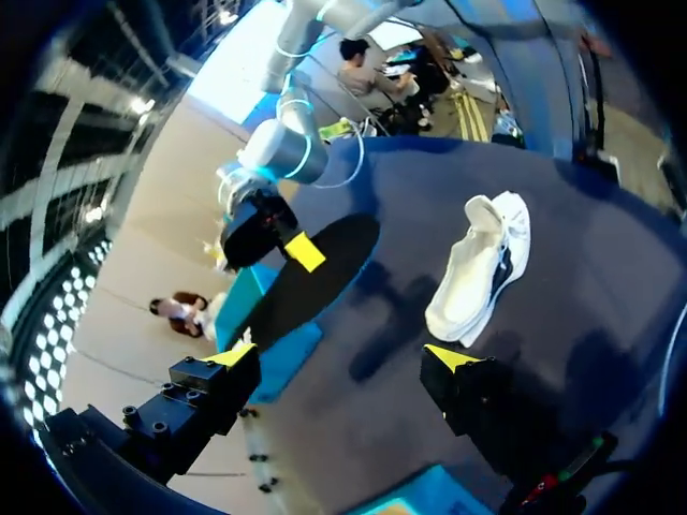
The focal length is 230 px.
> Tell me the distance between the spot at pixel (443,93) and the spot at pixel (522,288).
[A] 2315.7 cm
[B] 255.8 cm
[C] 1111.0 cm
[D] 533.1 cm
B
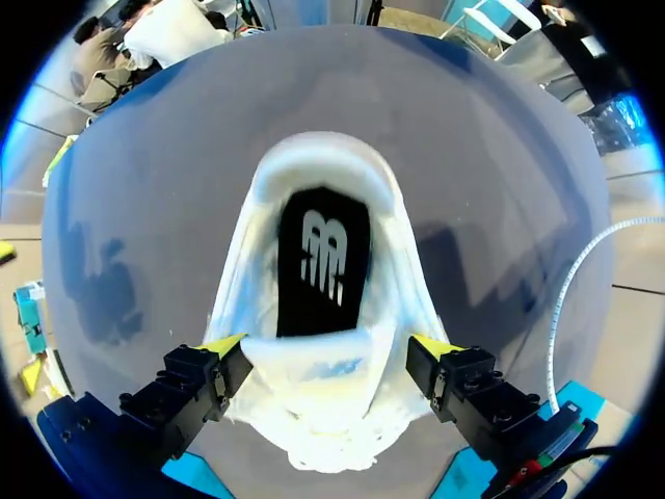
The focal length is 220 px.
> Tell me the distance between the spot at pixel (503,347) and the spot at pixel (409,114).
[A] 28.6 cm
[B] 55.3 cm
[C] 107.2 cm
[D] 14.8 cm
A
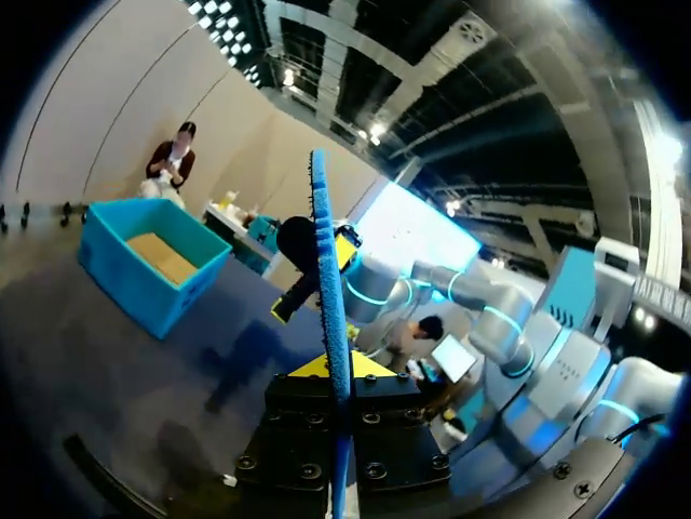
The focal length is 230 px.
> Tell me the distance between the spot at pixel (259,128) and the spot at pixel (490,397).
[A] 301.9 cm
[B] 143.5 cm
A
